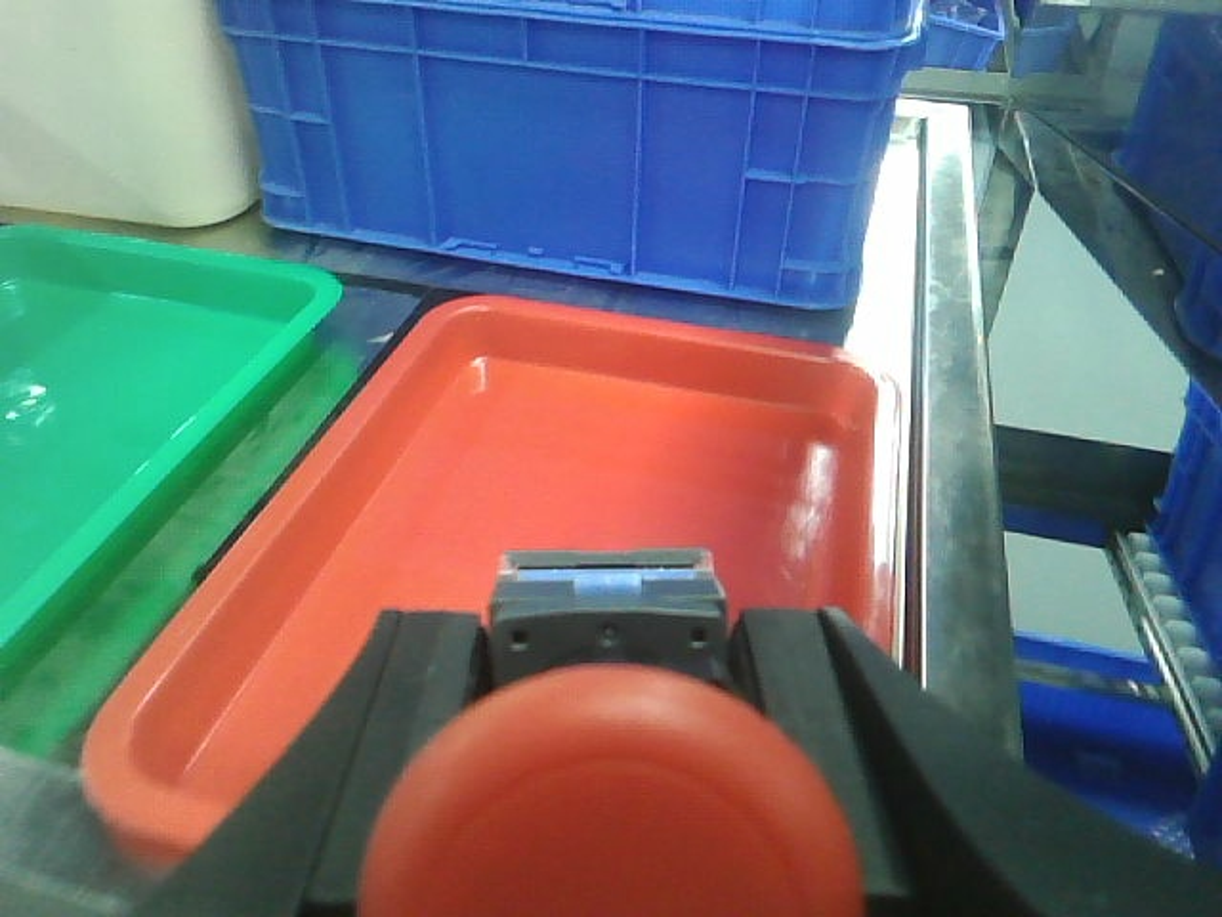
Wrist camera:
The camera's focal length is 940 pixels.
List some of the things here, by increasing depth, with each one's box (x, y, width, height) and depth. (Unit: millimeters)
- red plastic tray: [84, 298, 815, 564], 495 mm
- green plastic tray: [0, 225, 340, 468], 535 mm
- blue plastic crate: [220, 0, 702, 308], 544 mm
- white plastic container: [0, 0, 258, 227], 607 mm
- blue plastic crate: [1151, 382, 71, 281], 833 mm

